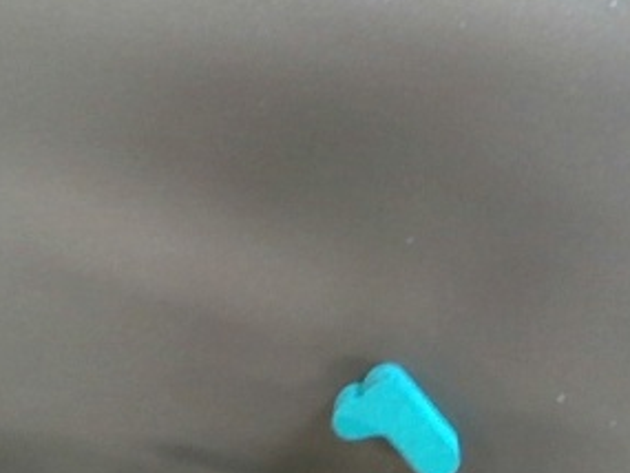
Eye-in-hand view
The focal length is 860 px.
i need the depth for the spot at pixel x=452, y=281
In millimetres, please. It's about 168 millimetres away.
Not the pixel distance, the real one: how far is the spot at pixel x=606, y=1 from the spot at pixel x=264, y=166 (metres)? Roughly 0.070 metres in a straight line.
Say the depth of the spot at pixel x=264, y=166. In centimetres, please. Depth: 16.4 centimetres.
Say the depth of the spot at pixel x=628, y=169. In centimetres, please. Estimated at 15.9 centimetres.
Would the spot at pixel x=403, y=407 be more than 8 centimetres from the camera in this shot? Yes.
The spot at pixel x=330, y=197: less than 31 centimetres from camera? Yes.
